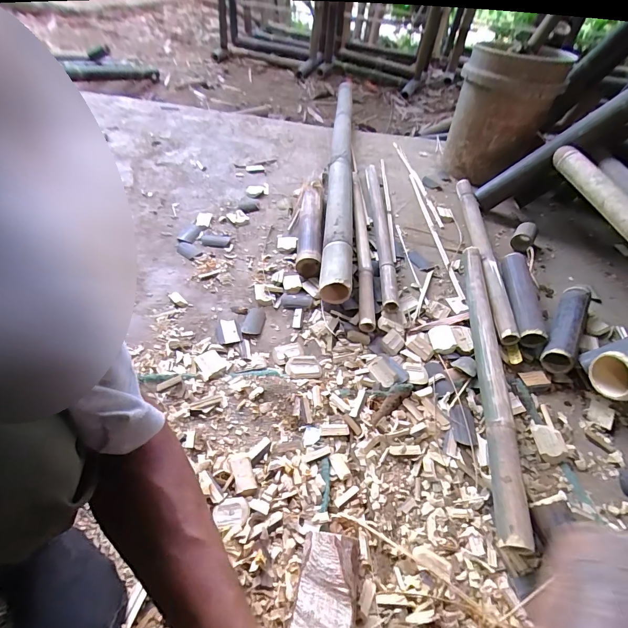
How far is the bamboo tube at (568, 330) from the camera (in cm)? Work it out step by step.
Opposite edges: (580, 286), (553, 374)
True size ≈ 19.9 cm
Size in pixels = sqrt((580 - 553)^2 + (374 - 286)^2) = 92 px
Focal length ≈ 350 px
Distance from the camera = focal length * true size / size in pixels = 350 * 19.9 / 92 = 75.7 cm
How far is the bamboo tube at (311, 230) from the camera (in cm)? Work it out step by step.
Opposite edges: (313, 183), (307, 279)
True size ≈ 24.8 cm
Size in pixels = sqrt((313 - 307)^2 + (279 - 183)^2) = 96 px
Distance from the camera = focal length * true size / size in pixels = 350 * 24.8 / 96 = 90.4 cm
